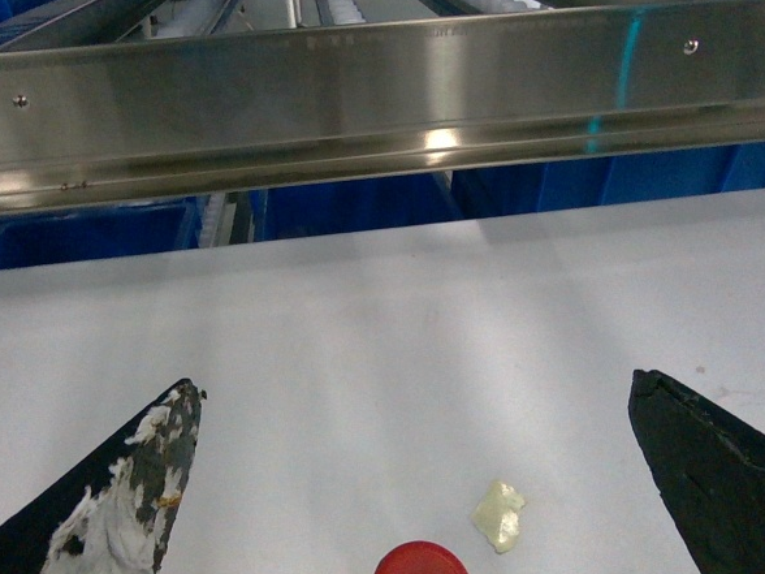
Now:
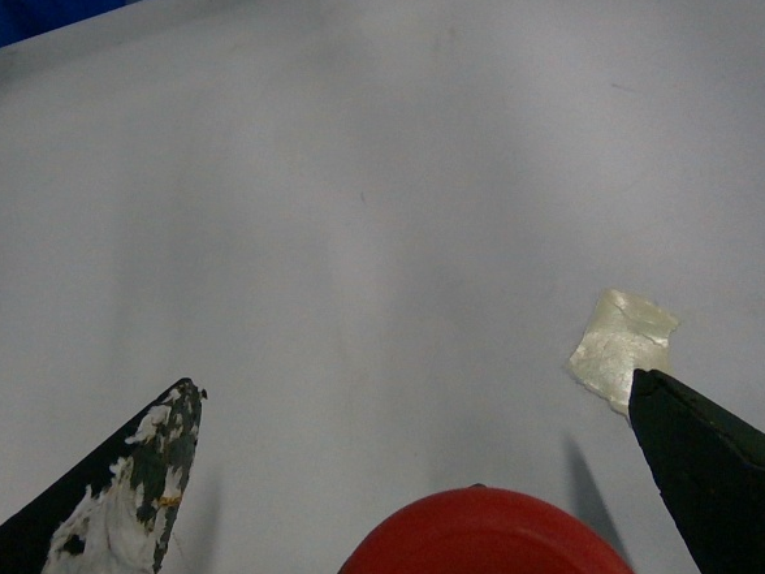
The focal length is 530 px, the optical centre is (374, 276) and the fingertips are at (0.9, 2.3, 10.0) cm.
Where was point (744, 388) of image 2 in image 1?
[555, 549]
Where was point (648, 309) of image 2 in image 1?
[513, 493]
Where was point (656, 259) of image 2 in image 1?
[521, 467]
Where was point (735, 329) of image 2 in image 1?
[551, 512]
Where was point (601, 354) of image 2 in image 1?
[488, 514]
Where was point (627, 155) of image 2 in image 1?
[516, 407]
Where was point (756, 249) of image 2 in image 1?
[568, 470]
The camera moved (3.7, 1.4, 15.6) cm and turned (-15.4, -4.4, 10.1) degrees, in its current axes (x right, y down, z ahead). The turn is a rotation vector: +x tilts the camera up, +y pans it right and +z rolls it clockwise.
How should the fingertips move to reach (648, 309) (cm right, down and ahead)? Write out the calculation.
Match in image 1: (513, 493)
Lens distortion: small
With the camera's turn undone = (513, 493) rotated by (15.4, 4.4, -10.1) degrees = (570, 314)
Shift in x = 570 - 648 = -78 px
Pixels from centre = 570 - 374 = 196 px
Depth = (focal length · move right - pixels from centre · move ahead) / shift = (530 · 3.7 - 196 · 15.6) / (-78) = (1961 - 3057.6) / (-78) = -1096.6 / (-78) = 14.1 cm
Right of the camera = (x - centre x) · depth / focal length = (648 - 374) · 14.1 / 530 = 7.3 cm
Down from the camera = (y - centre y) · depth / focal length = (309 - 276) · 14.1 / 530 = 0.9 cm
From the fingertips = (right, down, depth) - fingertips = (7.3, 0.9, 14.1) - (0.9, 2.3, 10.0) = (6.4, -1.4, 4.1) cm
Would closing now pinch that exact spot? no
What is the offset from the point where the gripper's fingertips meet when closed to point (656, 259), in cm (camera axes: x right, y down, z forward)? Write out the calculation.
Match in image 1: (521, 467)
Lens distortion: small
With the camera's turn undone = (521, 467) rotated by (15.4, 4.4, -10.1) degrees = (575, 289)
Shift in x = 575 - 656 = -81 px
Pixels from centre = 575 - 374 = 201 px
Depth = (focal length · move right - pixels from centre · move ahead) / shift = (530 · 3.7 - 201 · 15.6) / (-81) = (1961 - 3135.6) / (-81) = -1174.6 / (-81) = 14.5 cm
Right of the camera = (x - centre x) · depth / focal length = (656 - 374) · 14.5 / 530 = 7.7 cm
Down from the camera = (y - centre y) · depth / focal length = (259 - 276) · 14.5 / 530 = -0.5 cm
From the fingertips = (right, down, depth) - fingertips = (7.7, -0.5, 14.5) - (0.9, 2.3, 10.0) = (6.8, -2.8, 4.5) cm
Would closing now pinch that exact spot? no
